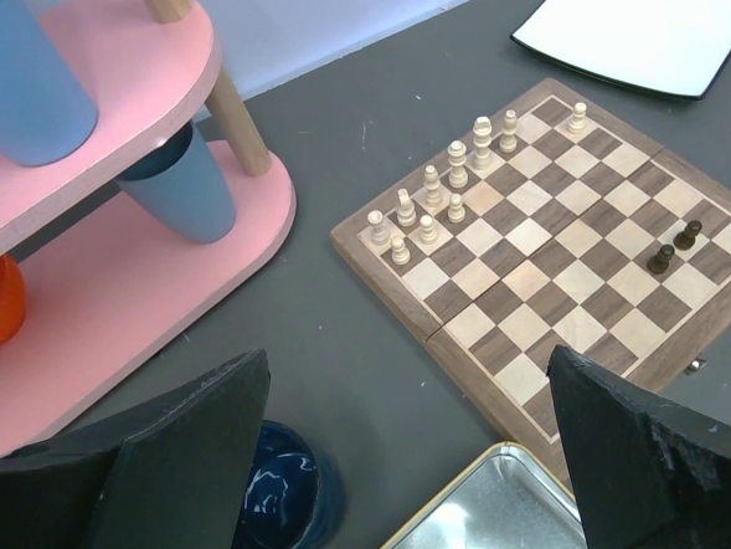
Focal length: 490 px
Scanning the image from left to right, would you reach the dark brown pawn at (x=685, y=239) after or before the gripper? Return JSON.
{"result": "after"}
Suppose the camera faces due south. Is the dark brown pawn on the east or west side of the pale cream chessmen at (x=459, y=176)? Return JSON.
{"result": "west"}
